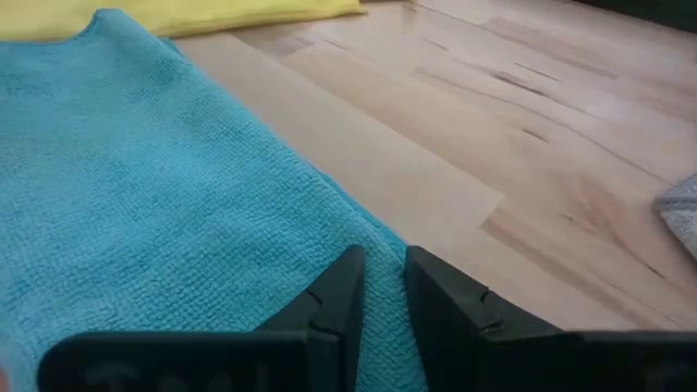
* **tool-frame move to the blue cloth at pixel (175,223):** 7.1 cm left, 0.4 cm up, 1.7 cm forward.
